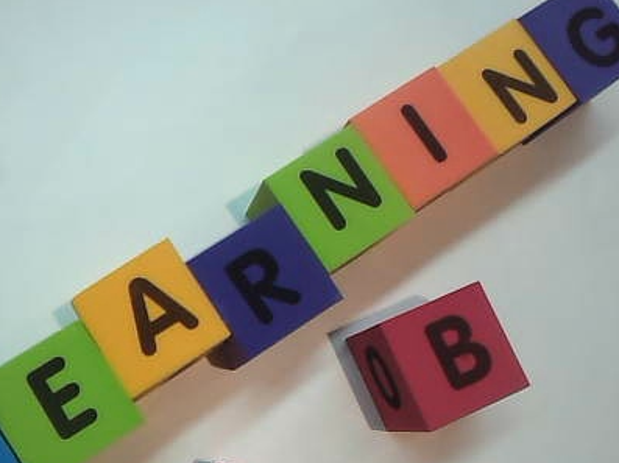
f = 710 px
- Estimate the camera's range to the green block at (x=58, y=402).
- around 28.4 cm
- How wide does the green block at (x=58, y=402) measure?
- around 4.9 cm
- Quick check: how far is the purple block at (x=262, y=275) from the green block at (x=58, y=402)?
- around 10.0 cm
